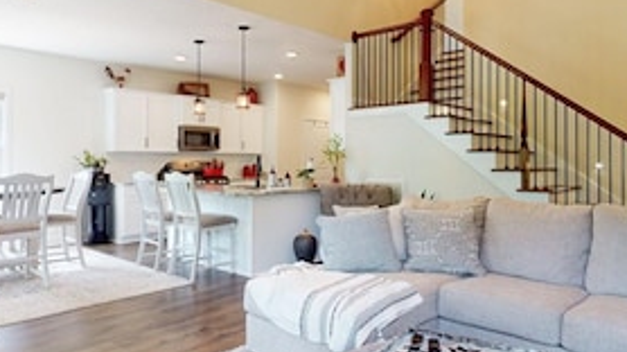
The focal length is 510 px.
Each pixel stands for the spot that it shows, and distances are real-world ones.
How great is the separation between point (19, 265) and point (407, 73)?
16.0 ft

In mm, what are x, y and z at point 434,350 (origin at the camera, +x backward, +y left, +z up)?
(-1856, -446, -633)

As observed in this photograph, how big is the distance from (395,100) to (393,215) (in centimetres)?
352

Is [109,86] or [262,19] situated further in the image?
[109,86]

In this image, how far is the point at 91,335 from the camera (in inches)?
135

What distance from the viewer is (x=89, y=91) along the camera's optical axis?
6.96 meters

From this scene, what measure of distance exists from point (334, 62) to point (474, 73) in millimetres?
1921

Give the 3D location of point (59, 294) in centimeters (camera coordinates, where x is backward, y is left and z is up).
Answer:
(-435, 211, -98)

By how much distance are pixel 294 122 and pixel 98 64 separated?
10.8ft

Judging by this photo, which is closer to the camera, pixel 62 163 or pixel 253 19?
pixel 253 19

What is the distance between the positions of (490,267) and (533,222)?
1.24 feet

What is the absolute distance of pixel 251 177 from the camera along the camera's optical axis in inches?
297

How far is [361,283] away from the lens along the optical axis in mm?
2700

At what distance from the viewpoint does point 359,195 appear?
555cm

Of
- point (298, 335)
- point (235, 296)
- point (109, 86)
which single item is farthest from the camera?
point (109, 86)

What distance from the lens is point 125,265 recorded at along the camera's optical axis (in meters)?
5.51

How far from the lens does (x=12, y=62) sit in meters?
6.25

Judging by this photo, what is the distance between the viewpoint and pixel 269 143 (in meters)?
8.73

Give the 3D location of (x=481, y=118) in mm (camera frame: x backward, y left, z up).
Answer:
(-6080, -2063, 712)

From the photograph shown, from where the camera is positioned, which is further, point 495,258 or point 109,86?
point 109,86

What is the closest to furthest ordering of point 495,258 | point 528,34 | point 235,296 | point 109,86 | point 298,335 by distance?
point 298,335, point 495,258, point 235,296, point 528,34, point 109,86

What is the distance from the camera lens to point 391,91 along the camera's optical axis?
6.49 metres

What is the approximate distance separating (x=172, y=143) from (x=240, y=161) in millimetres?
1415
